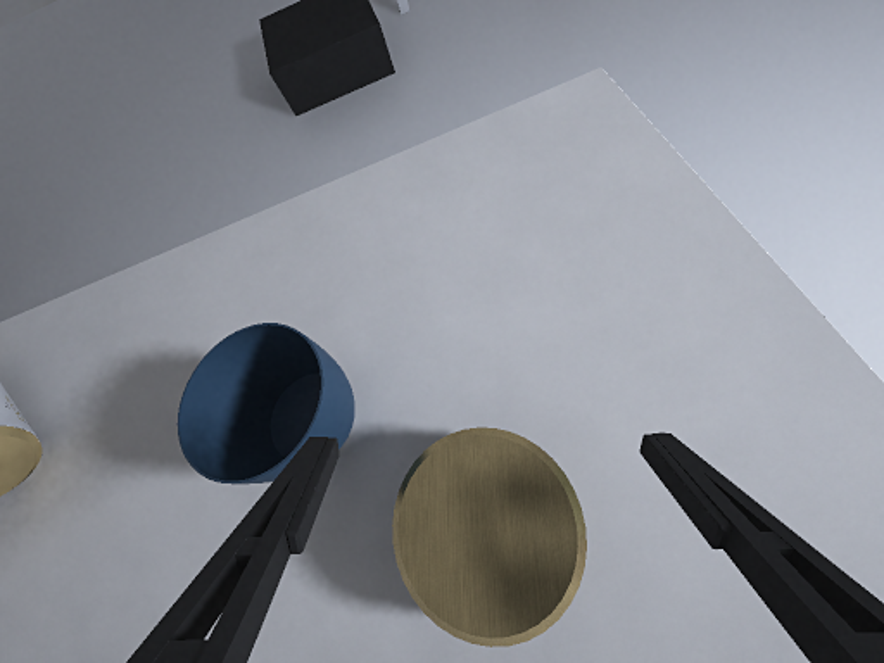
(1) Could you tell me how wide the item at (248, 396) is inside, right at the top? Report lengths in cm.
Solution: 7.4 cm
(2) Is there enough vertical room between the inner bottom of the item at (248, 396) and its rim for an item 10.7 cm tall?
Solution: no
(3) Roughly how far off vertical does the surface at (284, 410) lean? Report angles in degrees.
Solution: 88°
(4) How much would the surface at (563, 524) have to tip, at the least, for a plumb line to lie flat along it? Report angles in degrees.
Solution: 90°
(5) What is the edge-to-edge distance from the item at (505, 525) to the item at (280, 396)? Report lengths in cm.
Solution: 4.1 cm
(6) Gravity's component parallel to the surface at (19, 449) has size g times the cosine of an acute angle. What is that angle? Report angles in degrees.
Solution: 1°
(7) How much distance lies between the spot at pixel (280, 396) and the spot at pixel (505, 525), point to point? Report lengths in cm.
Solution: 15.8 cm
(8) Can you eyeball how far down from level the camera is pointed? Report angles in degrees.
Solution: 65°
